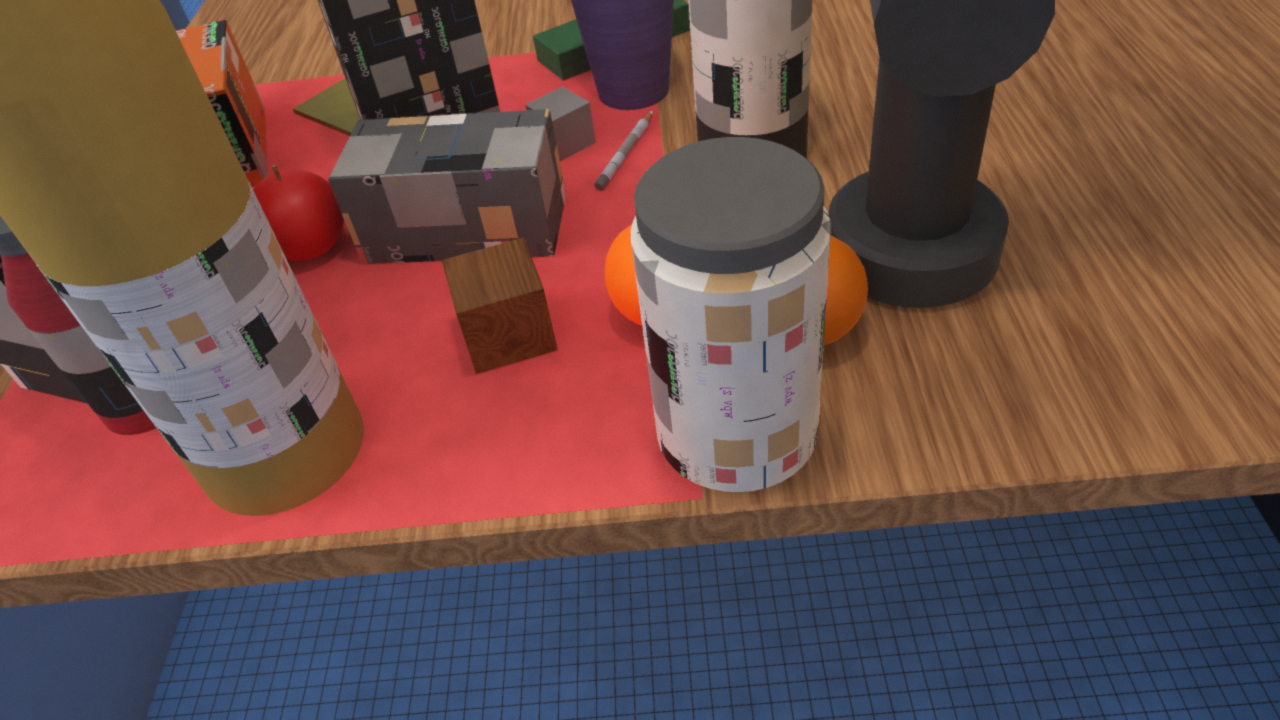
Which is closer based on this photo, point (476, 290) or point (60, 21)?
point (60, 21)

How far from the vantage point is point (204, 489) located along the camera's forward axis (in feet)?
1.52

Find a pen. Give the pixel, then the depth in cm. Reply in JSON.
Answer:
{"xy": [622, 153], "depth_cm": 65.1}

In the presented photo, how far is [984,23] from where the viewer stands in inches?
15.97

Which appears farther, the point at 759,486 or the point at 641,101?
the point at 641,101

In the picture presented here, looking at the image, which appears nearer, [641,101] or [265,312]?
[265,312]

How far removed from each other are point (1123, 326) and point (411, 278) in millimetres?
420

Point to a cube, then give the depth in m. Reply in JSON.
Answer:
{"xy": [568, 120], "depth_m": 0.649}

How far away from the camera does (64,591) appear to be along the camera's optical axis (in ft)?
1.53

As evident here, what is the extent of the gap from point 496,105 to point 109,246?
1.185 ft

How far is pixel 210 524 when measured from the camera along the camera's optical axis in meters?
0.46

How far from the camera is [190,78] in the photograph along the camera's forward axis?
348mm

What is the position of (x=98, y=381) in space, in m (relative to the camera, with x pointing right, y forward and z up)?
(-0.286, 0.482, -0.011)

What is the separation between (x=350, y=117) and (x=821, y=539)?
76.0 centimetres

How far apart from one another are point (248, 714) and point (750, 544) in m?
0.63

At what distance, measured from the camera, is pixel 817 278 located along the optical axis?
364 millimetres

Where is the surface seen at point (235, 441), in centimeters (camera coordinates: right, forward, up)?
(-18.8, 42.4, -3.8)

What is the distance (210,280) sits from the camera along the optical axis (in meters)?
0.37

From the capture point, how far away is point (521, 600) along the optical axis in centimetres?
114.3
